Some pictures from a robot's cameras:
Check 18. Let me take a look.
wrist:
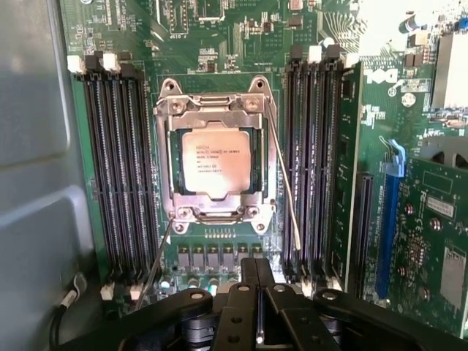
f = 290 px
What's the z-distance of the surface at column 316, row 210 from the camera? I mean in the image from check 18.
The surface at column 316, row 210 sits about 19.3 centimetres away.
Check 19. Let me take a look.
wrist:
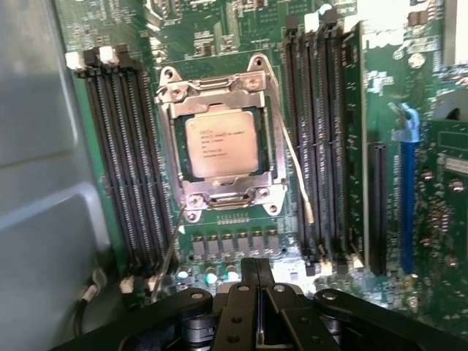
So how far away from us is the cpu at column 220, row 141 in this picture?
Maybe 17.9 centimetres.
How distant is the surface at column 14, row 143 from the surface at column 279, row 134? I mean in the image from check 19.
Roughly 14.2 centimetres.
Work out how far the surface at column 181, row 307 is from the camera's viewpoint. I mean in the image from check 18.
It's roughly 9.3 centimetres from the lens.
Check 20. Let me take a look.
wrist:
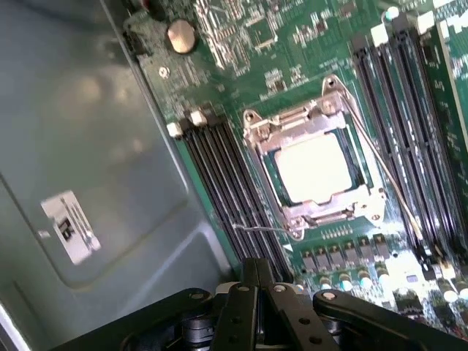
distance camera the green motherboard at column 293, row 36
About 17.5 centimetres.
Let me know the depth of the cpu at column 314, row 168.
Estimated at 18.9 centimetres.
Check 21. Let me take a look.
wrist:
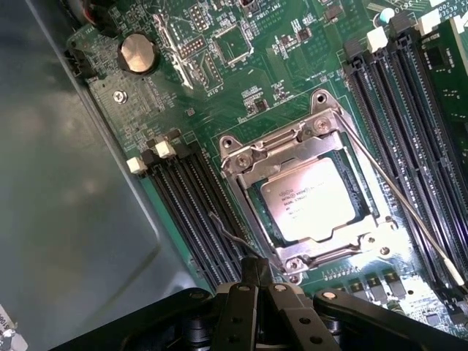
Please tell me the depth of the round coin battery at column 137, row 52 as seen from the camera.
15.7 centimetres or so.
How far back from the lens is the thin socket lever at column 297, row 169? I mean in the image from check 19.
The thin socket lever at column 297, row 169 sits about 18.7 centimetres away.
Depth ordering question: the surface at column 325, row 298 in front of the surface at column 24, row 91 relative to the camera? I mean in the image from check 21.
Yes
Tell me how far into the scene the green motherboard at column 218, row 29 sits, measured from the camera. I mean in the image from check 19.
17.1 centimetres, roughly.
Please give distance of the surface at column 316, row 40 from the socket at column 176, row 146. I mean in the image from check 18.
Best guess: 10.7 centimetres.
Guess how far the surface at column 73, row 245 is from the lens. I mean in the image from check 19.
Approximately 17.8 centimetres.
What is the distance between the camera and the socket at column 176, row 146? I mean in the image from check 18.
It's about 18.3 centimetres away.
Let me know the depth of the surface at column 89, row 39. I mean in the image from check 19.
The depth is 17.7 centimetres.
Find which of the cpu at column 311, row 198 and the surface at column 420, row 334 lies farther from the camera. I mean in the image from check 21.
Farther: the cpu at column 311, row 198
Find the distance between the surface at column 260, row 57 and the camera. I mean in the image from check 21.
Depth: 15.1 centimetres.
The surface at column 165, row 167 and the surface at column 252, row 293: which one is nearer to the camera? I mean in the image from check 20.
It looks like the surface at column 252, row 293 is nearer.
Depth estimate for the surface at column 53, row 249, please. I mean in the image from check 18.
Approximately 17.1 centimetres.
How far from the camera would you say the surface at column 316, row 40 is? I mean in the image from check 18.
The camera is 17.2 centimetres from the surface at column 316, row 40.
